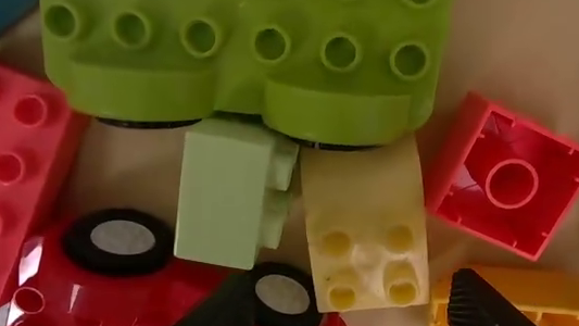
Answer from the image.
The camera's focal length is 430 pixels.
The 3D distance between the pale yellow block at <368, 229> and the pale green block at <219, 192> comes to 4.1 centimetres.
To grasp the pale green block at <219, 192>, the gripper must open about 2.8 centimetres.
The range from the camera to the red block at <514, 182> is 11.6 centimetres.
